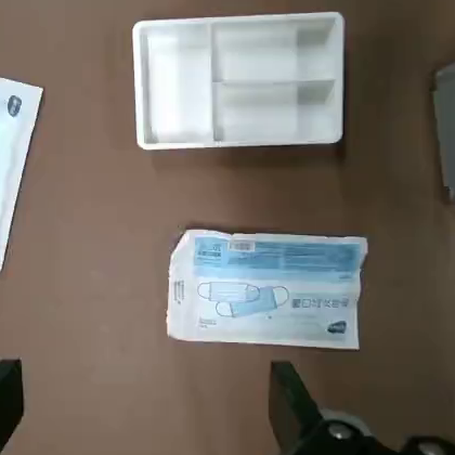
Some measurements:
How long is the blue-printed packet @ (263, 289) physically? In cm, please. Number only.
23.8
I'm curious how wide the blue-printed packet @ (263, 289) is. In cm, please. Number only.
13.8
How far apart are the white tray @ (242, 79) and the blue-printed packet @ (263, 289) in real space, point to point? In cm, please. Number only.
25.8
